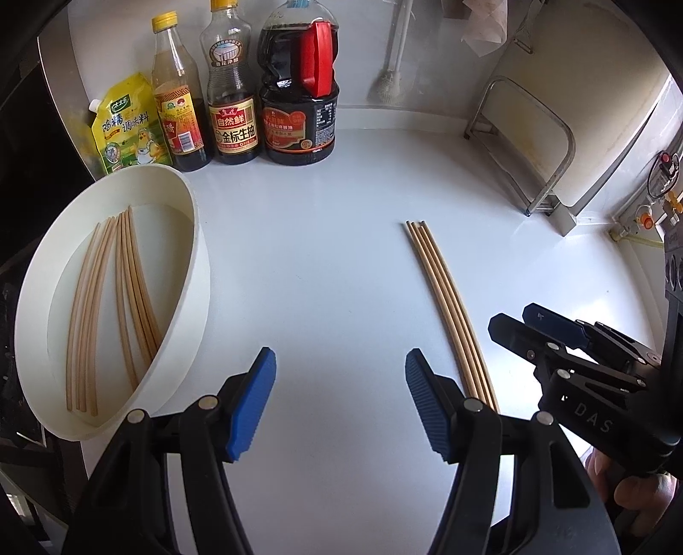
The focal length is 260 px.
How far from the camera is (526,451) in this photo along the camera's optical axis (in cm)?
5.4

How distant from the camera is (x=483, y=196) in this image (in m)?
0.342

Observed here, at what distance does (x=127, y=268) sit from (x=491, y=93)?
603 mm

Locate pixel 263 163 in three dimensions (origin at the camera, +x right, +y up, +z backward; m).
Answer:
(-0.109, 0.172, -0.328)

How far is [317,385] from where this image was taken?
0.208 meters

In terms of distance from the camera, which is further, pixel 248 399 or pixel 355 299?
pixel 355 299

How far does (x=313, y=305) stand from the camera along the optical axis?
0.240m

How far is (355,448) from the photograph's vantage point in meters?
0.185

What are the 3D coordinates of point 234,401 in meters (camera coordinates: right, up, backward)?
(-0.036, -0.040, -0.078)

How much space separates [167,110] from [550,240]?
58.4cm

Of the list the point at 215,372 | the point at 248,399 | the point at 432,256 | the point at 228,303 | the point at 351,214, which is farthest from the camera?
the point at 351,214

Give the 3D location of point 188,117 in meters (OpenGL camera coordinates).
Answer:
(-0.193, 0.213, -0.237)

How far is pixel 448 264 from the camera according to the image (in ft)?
0.905

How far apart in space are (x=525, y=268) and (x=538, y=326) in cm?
17.5

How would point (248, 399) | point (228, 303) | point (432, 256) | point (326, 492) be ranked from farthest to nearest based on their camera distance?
point (432, 256) → point (228, 303) → point (326, 492) → point (248, 399)

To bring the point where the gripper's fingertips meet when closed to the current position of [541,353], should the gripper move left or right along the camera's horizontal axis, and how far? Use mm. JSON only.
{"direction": "right", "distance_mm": 103}

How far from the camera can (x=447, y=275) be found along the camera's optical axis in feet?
0.868

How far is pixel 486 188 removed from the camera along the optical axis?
1.158 feet

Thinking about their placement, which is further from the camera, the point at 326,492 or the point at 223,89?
the point at 223,89

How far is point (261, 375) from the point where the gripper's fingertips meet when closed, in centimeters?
4.5

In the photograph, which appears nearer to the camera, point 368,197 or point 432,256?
point 432,256

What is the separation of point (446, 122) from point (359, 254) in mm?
353

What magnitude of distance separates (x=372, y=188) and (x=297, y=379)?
243mm

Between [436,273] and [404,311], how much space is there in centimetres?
5.9

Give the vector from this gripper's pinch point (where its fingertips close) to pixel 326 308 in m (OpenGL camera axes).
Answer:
(-0.013, 0.014, -0.110)

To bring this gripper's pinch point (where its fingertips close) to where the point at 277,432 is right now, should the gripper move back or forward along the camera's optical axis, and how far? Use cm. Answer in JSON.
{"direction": "forward", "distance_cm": 5.5}

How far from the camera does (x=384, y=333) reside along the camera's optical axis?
0.768 ft
